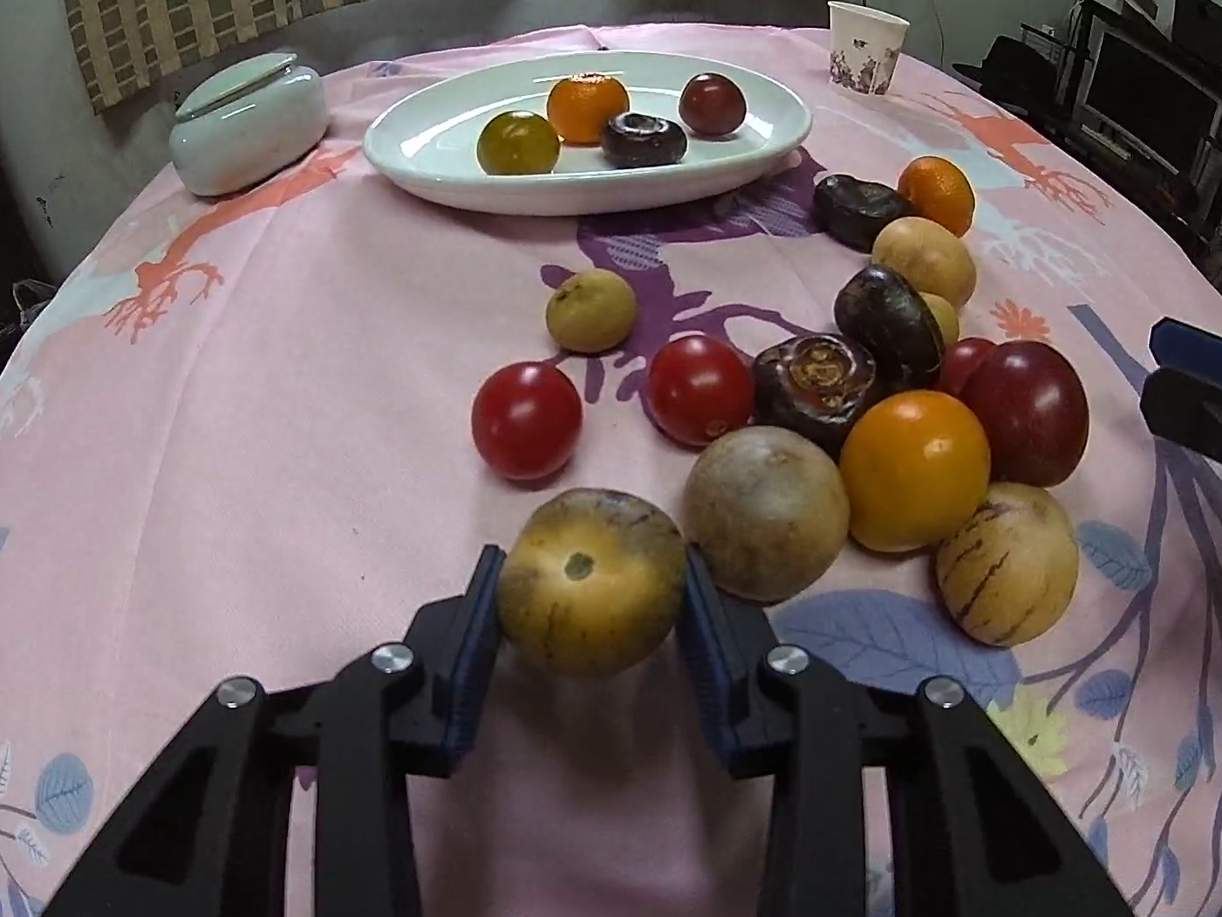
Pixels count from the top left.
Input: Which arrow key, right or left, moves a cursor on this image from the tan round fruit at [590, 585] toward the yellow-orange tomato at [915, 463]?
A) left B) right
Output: B
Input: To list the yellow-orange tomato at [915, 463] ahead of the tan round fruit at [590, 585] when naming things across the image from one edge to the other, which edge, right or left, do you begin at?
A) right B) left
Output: A
